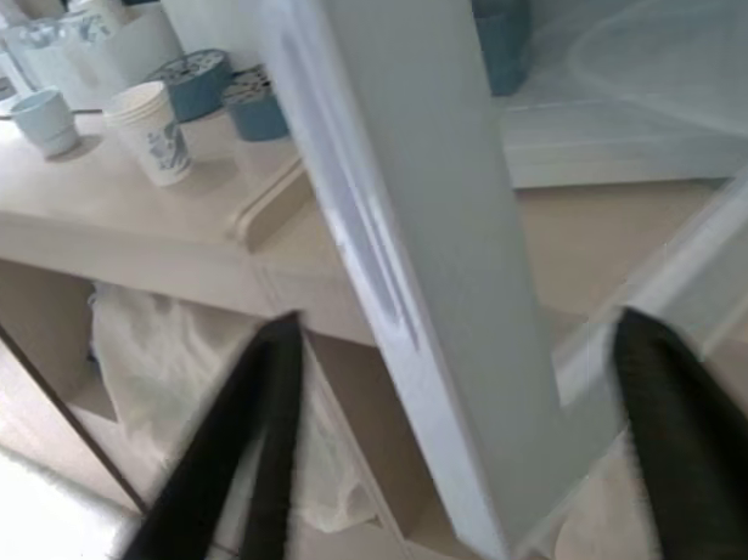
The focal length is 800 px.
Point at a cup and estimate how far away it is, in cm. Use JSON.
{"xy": [142, 120], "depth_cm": 87.3}
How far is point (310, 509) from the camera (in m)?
1.169
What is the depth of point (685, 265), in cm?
45.6
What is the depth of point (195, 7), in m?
1.066
